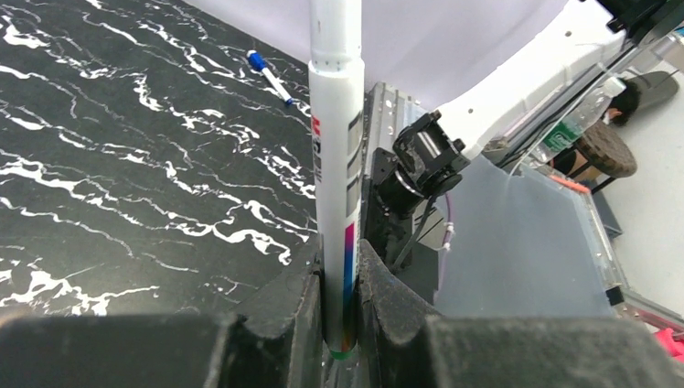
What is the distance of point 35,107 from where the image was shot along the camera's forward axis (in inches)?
16.04

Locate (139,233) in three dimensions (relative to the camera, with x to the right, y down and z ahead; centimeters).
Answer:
(-19.5, 3.8, 38.0)

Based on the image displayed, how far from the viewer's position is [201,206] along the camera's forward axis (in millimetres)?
430

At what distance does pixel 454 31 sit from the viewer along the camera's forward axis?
679 mm

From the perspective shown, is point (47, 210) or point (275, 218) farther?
point (275, 218)

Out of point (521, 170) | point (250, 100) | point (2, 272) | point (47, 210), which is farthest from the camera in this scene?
point (521, 170)

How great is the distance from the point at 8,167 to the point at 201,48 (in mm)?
309

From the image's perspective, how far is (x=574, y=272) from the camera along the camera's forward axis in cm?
70.2

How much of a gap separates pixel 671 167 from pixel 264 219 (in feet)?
8.628

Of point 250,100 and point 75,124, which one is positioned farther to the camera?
point 250,100

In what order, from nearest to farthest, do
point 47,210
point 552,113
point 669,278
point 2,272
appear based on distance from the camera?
point 2,272 < point 47,210 < point 552,113 < point 669,278

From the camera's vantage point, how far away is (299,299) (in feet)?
0.279

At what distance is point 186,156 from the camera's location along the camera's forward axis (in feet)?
1.506

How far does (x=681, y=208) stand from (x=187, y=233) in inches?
101.75

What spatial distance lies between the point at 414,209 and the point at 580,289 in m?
0.373

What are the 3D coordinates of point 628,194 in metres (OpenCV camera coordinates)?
(1.740, 0.003, 2.356)

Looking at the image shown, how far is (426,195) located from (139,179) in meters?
0.328

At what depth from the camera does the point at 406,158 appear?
482 millimetres

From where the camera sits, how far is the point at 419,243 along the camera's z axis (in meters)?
0.552

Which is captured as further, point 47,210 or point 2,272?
point 47,210

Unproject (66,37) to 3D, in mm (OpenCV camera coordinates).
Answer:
(-336, -191, 480)

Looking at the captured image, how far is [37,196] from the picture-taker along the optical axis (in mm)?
358

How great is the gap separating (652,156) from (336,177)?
9.565 ft
